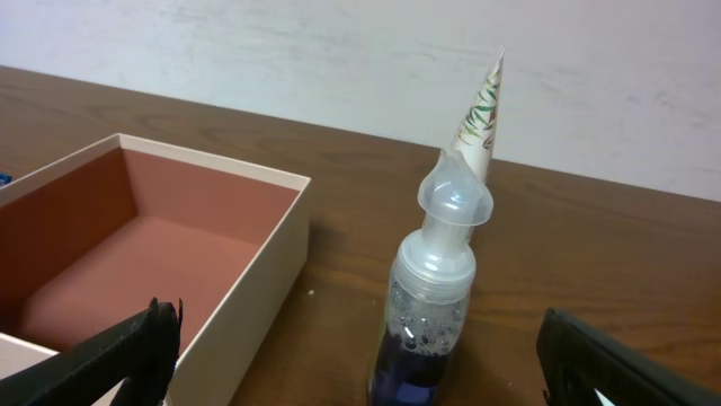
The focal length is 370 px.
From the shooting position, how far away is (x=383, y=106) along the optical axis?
58.0cm

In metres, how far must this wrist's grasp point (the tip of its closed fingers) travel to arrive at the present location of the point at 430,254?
0.086

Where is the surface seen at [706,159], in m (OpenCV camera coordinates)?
(0.514, -0.061, 0.533)

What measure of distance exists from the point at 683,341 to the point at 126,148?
53.4cm

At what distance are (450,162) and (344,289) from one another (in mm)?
194

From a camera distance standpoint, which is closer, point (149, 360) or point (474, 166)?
point (149, 360)

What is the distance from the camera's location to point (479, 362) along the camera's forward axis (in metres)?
0.285

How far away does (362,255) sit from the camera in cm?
37.1

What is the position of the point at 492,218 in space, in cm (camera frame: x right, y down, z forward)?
(17.0, 2.1, 45.6)

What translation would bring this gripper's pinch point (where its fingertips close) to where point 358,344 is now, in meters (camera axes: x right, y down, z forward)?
(0.002, 0.078, 0.192)

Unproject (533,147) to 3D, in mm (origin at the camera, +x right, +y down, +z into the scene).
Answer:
(277, -85, 571)

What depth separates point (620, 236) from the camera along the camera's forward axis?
0.457 meters

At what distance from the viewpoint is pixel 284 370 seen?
0.861 ft

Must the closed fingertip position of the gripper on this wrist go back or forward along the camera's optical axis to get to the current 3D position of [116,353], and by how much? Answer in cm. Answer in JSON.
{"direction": "back", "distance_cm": 2.4}

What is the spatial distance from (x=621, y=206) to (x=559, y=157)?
0.112 metres

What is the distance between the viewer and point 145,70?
628 millimetres

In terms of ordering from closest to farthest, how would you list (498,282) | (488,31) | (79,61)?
(498,282), (488,31), (79,61)

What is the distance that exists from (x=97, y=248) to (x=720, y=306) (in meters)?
0.614

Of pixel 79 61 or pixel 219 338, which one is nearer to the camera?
pixel 219 338

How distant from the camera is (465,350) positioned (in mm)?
293

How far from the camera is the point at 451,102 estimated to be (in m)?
0.557

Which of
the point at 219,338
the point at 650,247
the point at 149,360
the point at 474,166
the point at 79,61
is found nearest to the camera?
the point at 149,360

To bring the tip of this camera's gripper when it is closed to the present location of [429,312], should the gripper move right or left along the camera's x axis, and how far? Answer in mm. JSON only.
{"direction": "right", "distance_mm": 35}

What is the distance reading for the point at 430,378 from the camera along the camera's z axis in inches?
7.65

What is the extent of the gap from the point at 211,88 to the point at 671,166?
74.2 centimetres

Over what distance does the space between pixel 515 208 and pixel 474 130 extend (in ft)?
0.784

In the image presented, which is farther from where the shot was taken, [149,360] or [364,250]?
[364,250]
